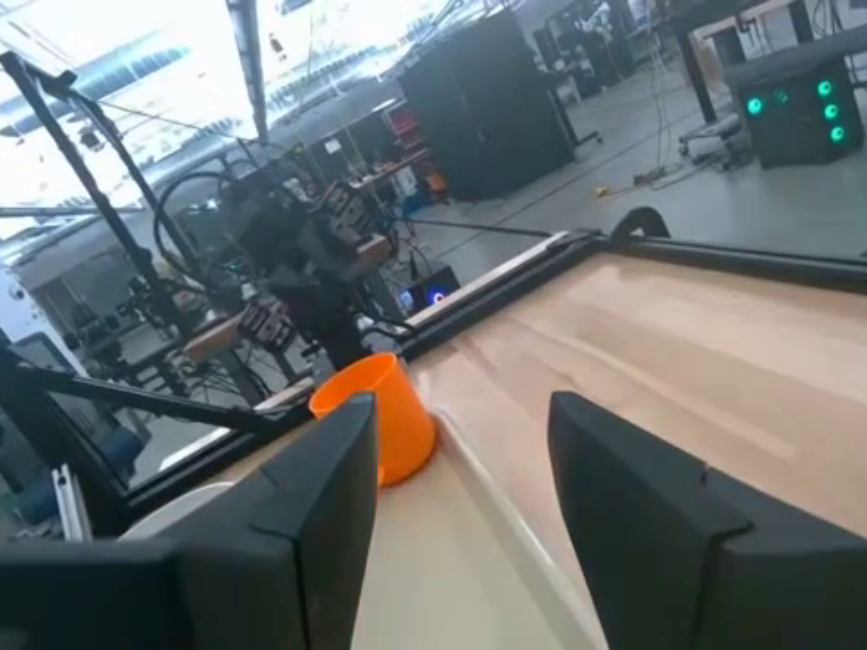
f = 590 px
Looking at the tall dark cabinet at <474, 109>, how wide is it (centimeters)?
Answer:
Around 108.9cm.
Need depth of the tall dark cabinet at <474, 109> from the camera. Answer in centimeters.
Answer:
Around 491.7cm.
